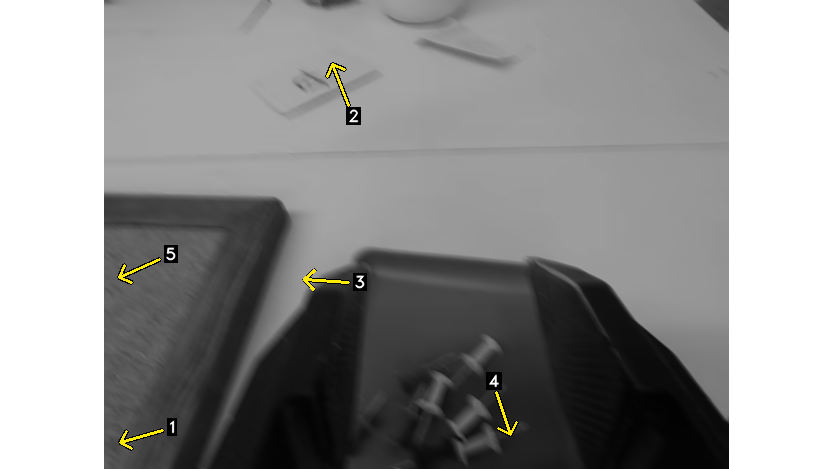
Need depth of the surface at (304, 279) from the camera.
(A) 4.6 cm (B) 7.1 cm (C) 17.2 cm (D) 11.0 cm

(C) 17.2 cm

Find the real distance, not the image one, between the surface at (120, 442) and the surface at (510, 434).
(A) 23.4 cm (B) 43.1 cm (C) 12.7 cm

(C) 12.7 cm

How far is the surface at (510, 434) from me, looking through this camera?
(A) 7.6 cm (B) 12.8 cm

(B) 12.8 cm

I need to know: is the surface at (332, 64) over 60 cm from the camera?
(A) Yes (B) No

(B) No

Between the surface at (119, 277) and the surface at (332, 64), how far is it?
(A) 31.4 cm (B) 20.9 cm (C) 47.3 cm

(B) 20.9 cm

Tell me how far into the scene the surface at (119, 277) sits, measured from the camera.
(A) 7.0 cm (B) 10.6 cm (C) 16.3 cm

(C) 16.3 cm

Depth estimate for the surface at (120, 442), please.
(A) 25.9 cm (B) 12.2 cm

(B) 12.2 cm

